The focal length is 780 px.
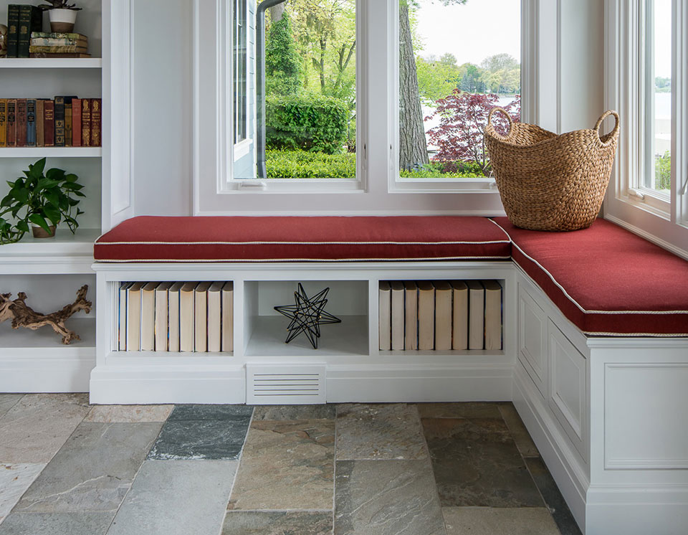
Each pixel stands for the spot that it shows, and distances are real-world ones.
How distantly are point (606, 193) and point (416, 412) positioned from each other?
135cm

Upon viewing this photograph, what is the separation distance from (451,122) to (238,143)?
1.00 m

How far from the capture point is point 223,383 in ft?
9.99

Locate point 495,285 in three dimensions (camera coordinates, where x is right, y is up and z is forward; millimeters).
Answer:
(619, -72, 3186)

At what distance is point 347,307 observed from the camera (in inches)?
145

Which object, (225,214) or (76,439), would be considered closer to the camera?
(76,439)

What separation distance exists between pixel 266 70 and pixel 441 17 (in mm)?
843

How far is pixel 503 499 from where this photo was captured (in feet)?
7.41

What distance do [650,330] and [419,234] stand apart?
1.16 meters

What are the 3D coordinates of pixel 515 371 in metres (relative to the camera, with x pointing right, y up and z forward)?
(0.67, -0.40, 3.04)

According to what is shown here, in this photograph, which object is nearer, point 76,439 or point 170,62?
point 76,439

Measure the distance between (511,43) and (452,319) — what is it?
137 cm

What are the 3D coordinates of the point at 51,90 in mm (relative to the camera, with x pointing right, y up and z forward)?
(-1319, 796, 3516)

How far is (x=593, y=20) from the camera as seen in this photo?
345 centimetres

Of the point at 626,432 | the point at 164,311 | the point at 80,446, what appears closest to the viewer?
the point at 626,432

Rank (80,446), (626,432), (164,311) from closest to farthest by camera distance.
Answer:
(626,432)
(80,446)
(164,311)

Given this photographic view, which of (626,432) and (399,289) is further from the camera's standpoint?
(399,289)

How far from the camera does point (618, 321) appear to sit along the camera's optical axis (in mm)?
2025

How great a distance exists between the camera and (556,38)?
347 centimetres

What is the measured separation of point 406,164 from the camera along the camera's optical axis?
12.0 feet

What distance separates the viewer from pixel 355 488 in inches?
92.2

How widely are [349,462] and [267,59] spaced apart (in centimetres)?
197

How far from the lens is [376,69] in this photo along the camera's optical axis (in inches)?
139
